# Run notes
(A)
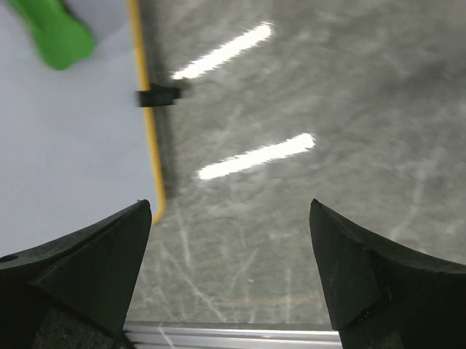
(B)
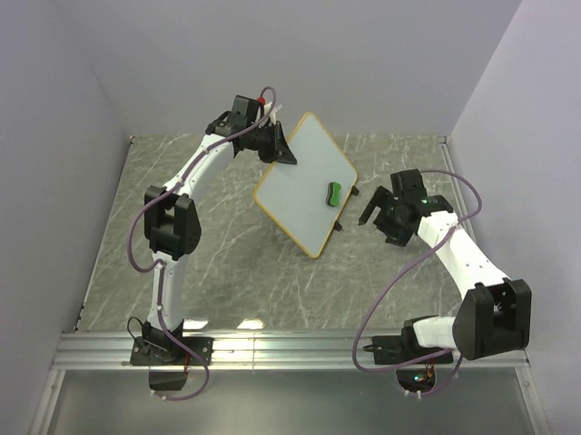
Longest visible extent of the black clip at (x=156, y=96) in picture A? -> 3.9 cm.
